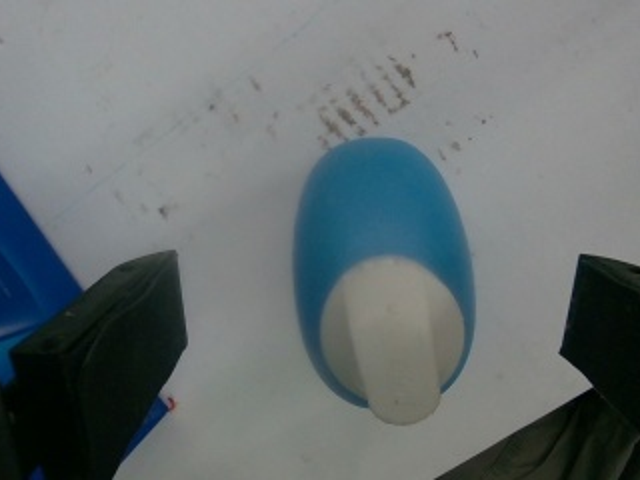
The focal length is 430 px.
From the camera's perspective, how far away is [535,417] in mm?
287

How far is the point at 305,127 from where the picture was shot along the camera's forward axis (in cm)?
27.8

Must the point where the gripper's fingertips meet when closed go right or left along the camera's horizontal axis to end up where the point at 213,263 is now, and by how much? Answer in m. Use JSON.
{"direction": "left", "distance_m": 0.084}

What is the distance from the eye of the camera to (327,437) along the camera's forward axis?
0.300m

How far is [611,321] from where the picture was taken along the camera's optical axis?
81 mm

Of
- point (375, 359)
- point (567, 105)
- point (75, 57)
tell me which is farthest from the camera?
point (75, 57)

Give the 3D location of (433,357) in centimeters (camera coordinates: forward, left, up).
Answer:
(9.2, -2.4, -2.5)

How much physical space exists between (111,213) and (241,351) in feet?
0.422

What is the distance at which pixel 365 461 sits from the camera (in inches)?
11.80

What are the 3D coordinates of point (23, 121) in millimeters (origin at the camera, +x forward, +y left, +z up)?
(292, 200, 80)

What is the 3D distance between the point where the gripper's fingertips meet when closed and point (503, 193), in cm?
19.5

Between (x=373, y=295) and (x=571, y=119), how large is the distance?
9.34 inches

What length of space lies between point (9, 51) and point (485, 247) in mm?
339

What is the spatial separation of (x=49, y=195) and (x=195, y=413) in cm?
18.1

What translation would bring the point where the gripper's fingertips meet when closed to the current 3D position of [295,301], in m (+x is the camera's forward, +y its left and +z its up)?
(0.178, 0.029, -0.034)

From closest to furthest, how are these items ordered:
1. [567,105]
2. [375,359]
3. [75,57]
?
[375,359]
[567,105]
[75,57]

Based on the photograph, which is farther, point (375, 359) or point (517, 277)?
point (517, 277)

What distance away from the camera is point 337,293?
10.4 cm

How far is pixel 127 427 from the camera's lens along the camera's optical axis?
74 mm

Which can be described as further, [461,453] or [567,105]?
[461,453]

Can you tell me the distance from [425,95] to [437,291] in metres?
0.202

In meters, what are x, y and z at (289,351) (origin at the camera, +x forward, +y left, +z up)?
(0.296, 0.021, -0.076)

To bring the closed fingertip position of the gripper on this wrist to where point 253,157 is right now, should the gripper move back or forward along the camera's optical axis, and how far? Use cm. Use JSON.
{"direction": "forward", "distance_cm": 17.0}

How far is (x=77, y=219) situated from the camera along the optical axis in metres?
0.297

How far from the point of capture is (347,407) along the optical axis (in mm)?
296

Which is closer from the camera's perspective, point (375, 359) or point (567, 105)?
point (375, 359)

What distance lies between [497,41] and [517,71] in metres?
0.022
